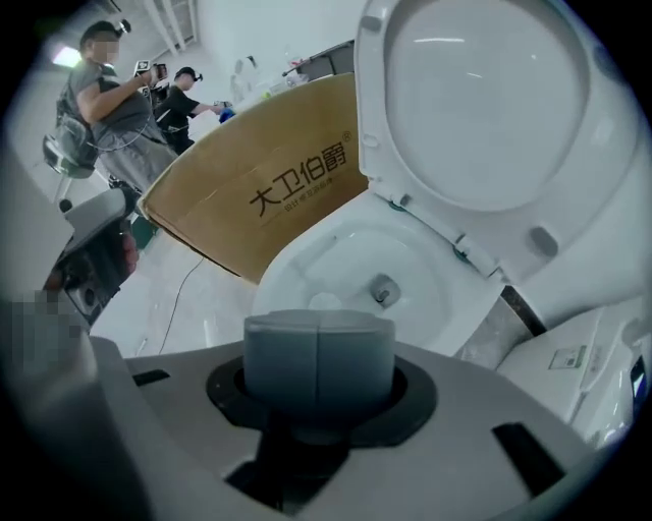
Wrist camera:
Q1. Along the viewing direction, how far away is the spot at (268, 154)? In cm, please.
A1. Approx. 34.0 centimeters.

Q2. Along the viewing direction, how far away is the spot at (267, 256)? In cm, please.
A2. Approx. 57.9 centimeters.

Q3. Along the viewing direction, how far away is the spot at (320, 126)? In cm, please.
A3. Approx. 35.0 centimeters.

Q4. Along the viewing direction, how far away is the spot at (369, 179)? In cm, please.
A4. Approx. 30.9 centimeters.

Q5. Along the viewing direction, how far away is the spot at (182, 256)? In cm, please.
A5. Approx. 119.8 centimeters.

